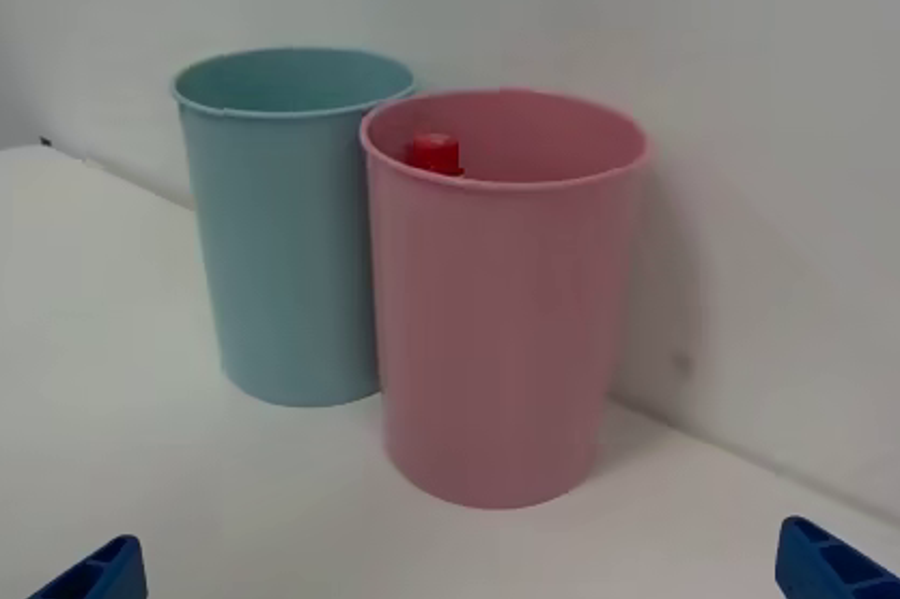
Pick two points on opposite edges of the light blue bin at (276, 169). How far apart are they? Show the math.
Physical span ≈ 26.3 cm
Opposite edges: (292, 50), (292, 404)
Span in the image = 404 − 50 = 354 px
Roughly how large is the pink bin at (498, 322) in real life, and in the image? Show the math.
Physical span ≈ 26.5 cm
Opposite edges: (501, 88), (531, 503)
Span in the image = √((531 − 501)² + (503 − 88)²) = 416 px
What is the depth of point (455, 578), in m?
0.486
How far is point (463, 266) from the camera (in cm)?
44.4
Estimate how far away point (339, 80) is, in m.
0.634
